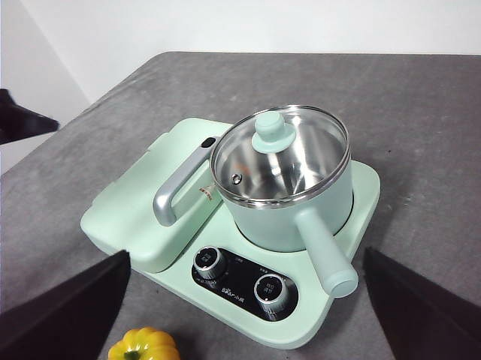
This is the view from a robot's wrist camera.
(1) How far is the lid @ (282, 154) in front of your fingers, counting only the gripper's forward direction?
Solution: 10.0 inches.
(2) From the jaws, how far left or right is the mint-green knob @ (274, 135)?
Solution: Right 1.1 inches.
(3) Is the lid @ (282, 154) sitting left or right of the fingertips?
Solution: Right.
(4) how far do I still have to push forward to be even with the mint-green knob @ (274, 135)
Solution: 9.5 inches.
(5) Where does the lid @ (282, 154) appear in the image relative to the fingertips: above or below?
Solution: Above.
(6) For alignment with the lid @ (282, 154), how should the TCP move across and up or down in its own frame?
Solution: Right 1.6 inches / down 1.5 inches.
